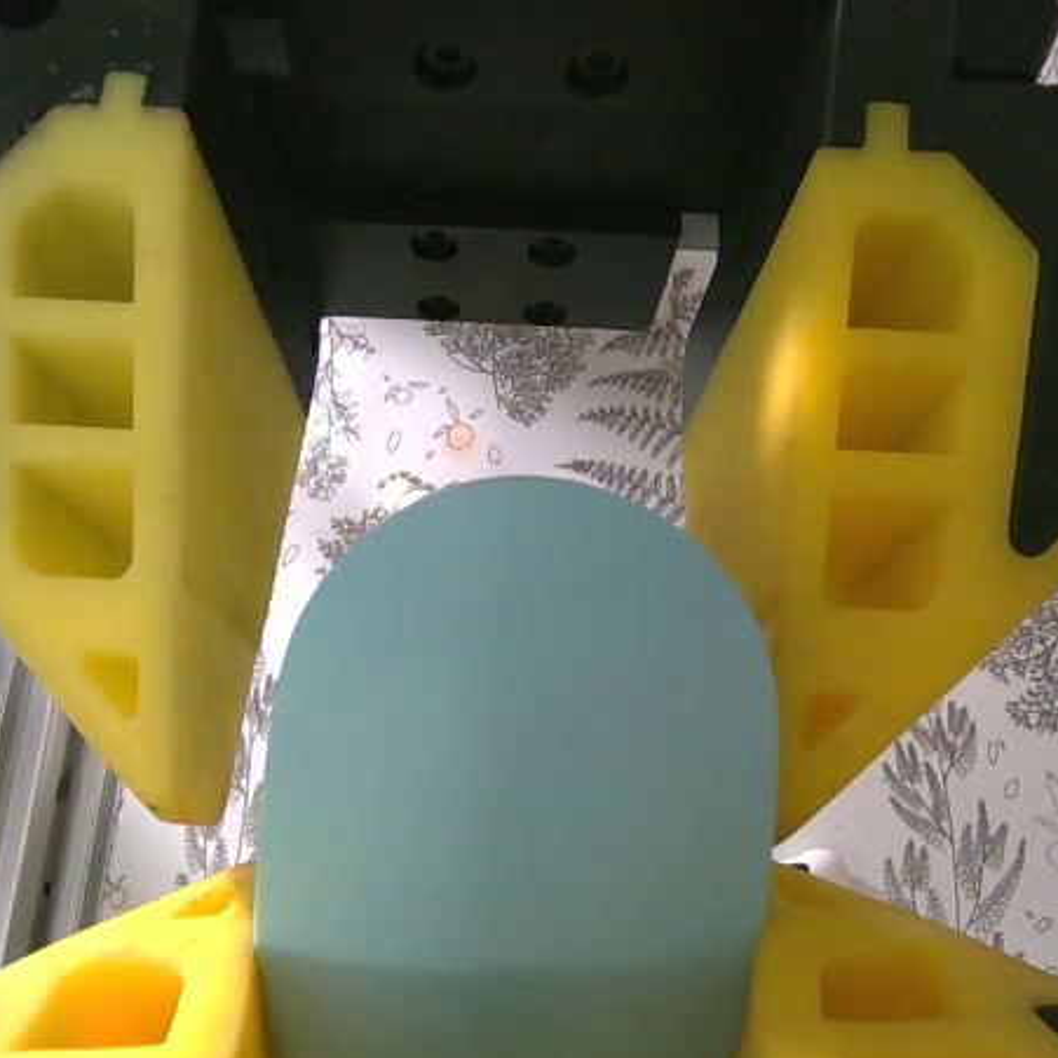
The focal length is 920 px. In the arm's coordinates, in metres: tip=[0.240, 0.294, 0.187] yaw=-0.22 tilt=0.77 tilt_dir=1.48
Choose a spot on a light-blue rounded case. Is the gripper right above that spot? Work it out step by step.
Light-blue rounded case: pixel (514, 751)
Where the gripper would land: (566, 881)
Error right in the picture ≈ 0.005 m (as if seen from straight overhead; perspective puts the point's pixel left of the landing spot)
Error up in the picture ≈ 0.012 m
Picture right, in the arm's axes = (cos(yaw), sin(yaw)) = (cos(-0.22), sin(-0.22)) = (0.976, -0.218)
Picture up, in the arm's axes = (-sin(yaw), cos(yaw)) = (0.218, 0.976)
Move = error right × picture right + error up × picture up = 0.005 × (0.976, -0.218) + 0.012 × (0.218, 0.976) = (0.007, 0.011) m
Target = tip + move = (0.240, 0.294) + (0.007, 0.011) = (0.247, 0.305) m
Distance to move = √(0.007² + 0.011²) = 0.013 m
Lined up (within 0.02 m)? 0.013 < 0.02, so yes
